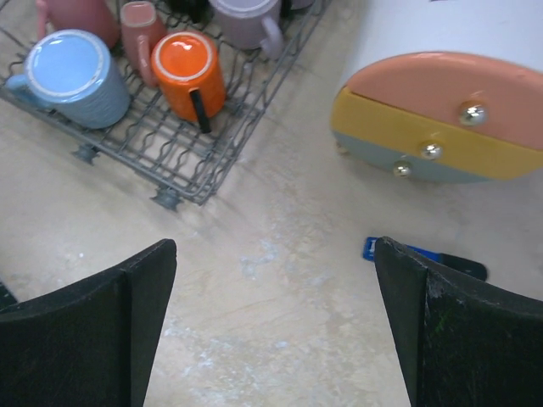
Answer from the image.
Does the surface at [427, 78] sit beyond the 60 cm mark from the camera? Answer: No.
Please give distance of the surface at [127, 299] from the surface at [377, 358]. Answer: It comes to 42.2 cm.
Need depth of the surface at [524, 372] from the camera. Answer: I'd estimate 6.2 cm.
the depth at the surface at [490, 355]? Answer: 6.9 cm.
